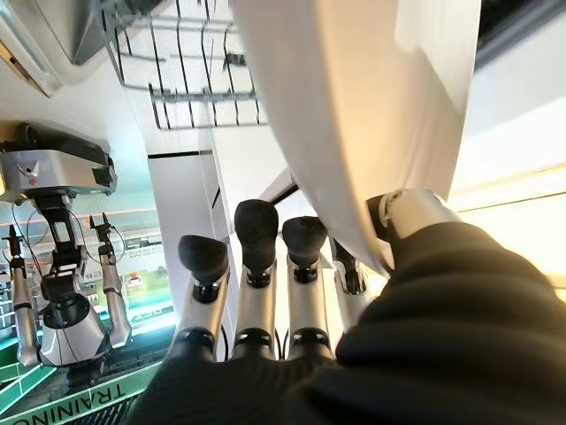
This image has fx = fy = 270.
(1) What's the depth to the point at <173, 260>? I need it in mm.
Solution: I'd say 1648 millimeters.
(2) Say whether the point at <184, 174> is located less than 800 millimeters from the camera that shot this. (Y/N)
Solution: N.
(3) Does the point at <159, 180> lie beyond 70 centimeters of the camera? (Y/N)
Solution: Y.
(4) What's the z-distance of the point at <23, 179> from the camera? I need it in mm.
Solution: 1138 millimeters, roughly.
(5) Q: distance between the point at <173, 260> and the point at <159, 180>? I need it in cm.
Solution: approx 50.9 centimeters
